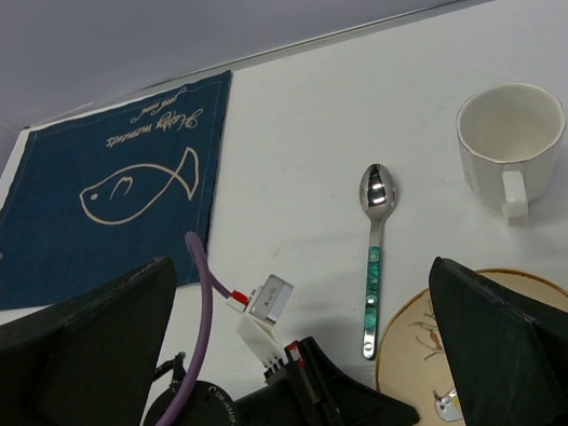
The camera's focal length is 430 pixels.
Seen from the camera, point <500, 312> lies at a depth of 9.2 cm.
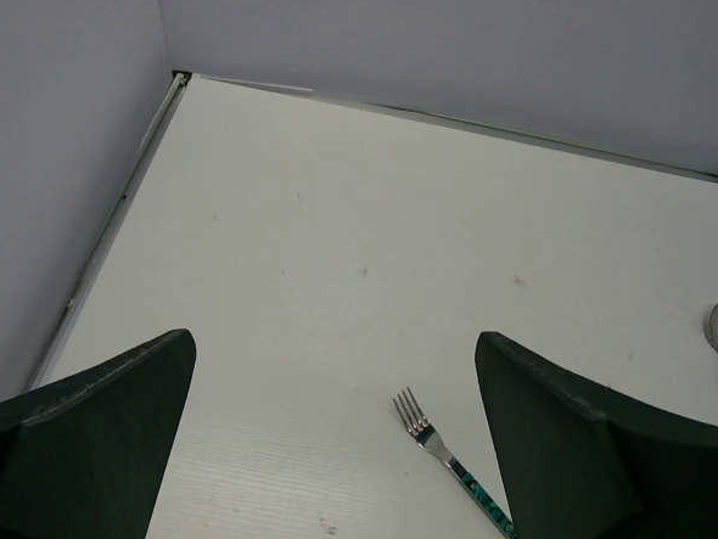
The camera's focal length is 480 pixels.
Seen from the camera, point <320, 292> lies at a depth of 53.5 cm.
